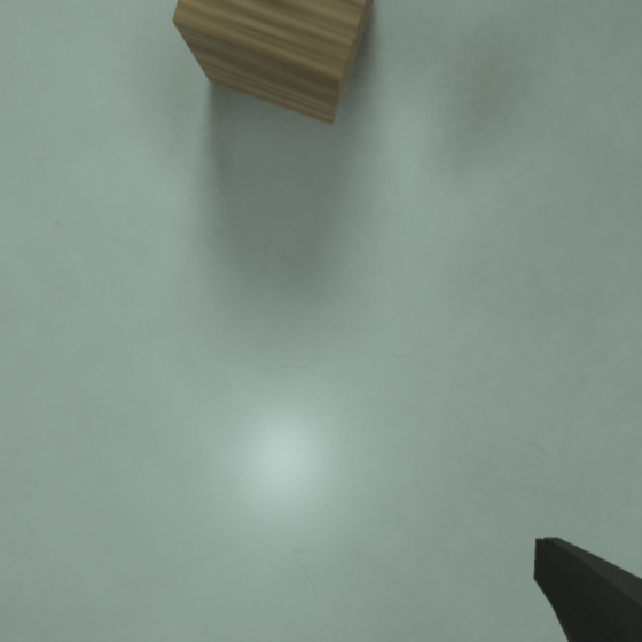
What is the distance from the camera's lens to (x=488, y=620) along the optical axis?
277mm

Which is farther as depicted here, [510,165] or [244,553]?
[244,553]

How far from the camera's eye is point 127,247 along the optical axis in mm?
246

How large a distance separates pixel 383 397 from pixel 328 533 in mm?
82

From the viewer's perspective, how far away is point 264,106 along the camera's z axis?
23.7 cm

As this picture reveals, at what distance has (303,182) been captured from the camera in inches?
9.55

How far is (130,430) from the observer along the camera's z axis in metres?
0.259

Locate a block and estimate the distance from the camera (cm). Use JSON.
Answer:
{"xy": [278, 48], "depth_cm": 17.5}

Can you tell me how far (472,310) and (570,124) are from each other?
3.97 inches

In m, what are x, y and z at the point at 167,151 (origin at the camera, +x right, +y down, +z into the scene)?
(-0.074, -0.082, 0.239)

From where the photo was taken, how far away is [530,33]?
234 mm

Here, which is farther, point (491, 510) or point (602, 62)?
point (491, 510)

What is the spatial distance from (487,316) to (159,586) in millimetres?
229

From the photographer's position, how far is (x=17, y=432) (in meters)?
0.258

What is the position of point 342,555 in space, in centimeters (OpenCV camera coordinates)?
(1.2, 12.8, 27.1)

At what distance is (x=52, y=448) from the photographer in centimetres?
26.0

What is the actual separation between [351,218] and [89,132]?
13.3cm
